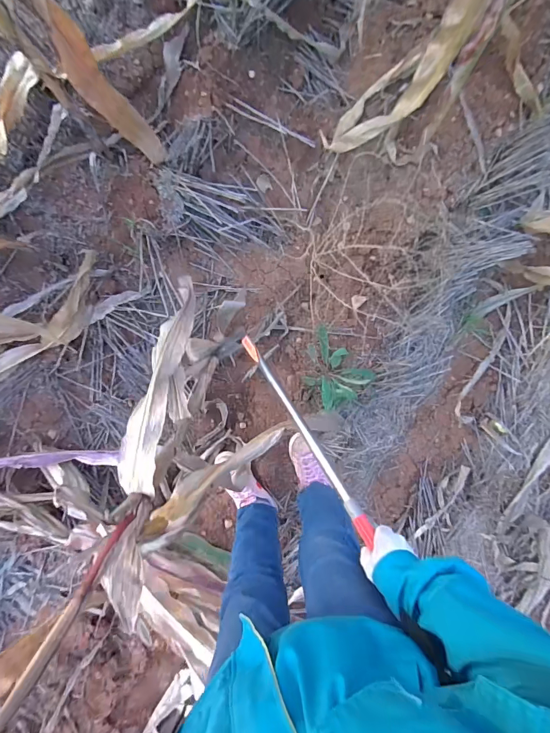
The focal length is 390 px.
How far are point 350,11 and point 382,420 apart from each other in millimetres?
1234

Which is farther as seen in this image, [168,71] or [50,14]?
[168,71]

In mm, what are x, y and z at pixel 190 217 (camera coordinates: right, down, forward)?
(-240, -426, 1102)

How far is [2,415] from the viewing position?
3.598ft

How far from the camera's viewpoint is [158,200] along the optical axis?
106.7 centimetres

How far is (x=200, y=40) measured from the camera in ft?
3.454

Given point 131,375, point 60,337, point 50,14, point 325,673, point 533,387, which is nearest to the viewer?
point 325,673

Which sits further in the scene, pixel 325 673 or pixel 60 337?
pixel 60 337

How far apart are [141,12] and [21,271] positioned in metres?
0.789

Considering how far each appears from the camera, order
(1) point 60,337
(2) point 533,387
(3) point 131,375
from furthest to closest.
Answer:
(2) point 533,387 > (3) point 131,375 > (1) point 60,337

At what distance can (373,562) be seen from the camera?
57.7 centimetres

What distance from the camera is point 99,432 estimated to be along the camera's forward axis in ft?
3.818

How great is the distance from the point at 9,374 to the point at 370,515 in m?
1.166

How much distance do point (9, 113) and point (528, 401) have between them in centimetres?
157.3

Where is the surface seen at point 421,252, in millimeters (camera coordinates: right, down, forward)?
(417, -326, 1102)

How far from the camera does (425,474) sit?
1.281 metres

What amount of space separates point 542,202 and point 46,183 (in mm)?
1494

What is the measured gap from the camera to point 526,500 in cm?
125.7

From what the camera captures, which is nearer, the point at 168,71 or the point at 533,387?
the point at 168,71

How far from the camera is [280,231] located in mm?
1143

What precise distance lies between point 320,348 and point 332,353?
41 mm

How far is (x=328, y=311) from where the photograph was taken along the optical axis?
1.111 meters

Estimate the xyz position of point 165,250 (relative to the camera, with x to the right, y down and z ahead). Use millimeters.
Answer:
(-321, -339, 1131)
